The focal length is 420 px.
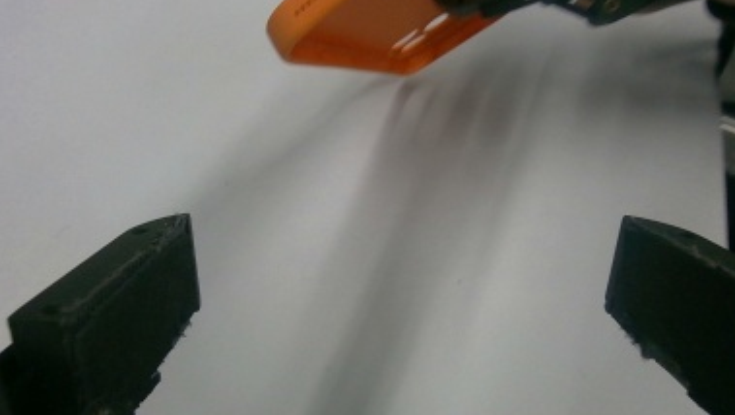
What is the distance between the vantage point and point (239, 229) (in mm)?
206

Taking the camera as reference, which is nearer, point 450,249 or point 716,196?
point 450,249

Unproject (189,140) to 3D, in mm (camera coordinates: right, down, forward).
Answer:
(-98, -37, 229)

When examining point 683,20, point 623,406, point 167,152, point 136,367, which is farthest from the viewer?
point 683,20

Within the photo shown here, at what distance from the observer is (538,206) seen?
0.23 metres

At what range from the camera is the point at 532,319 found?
201 mm

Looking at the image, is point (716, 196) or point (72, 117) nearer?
point (72, 117)

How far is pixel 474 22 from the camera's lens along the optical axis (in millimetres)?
212

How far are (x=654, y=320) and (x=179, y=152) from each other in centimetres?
21.9

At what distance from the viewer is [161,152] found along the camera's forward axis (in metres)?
0.22

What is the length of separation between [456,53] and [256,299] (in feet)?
0.69

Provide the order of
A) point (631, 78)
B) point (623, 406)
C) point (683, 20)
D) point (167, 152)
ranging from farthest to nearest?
1. point (683, 20)
2. point (631, 78)
3. point (167, 152)
4. point (623, 406)

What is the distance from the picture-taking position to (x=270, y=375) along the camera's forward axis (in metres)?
0.17

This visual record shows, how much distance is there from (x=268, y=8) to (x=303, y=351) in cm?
23.4

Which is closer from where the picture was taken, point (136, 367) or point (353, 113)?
point (136, 367)

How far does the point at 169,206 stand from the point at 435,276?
13.6cm

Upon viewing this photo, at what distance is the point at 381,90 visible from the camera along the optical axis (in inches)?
10.38

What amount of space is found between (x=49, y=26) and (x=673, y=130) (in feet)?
1.34

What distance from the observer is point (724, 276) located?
6.5cm

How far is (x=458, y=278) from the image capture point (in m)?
0.21

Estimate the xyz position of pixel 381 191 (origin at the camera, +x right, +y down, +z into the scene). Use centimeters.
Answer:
(0.7, -0.9, 22.7)

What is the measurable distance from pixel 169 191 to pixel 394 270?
0.12 metres

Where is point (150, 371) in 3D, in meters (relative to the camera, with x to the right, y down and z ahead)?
(-0.037, 0.028, 0.072)
